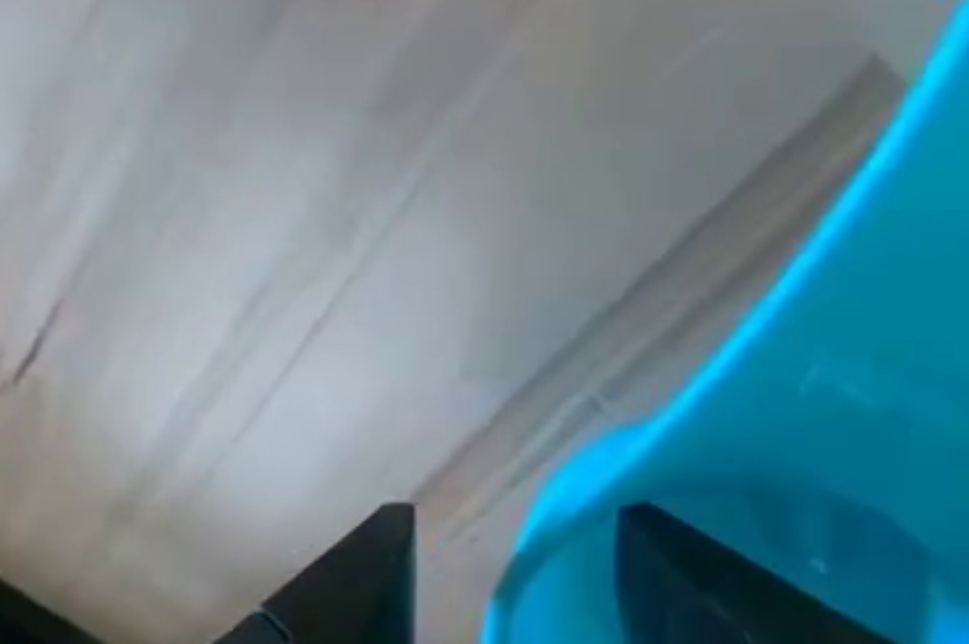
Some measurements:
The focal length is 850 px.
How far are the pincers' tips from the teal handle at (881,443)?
From the fingertips, the distance to the teal handle at (881,443) comes to 1.7 in.
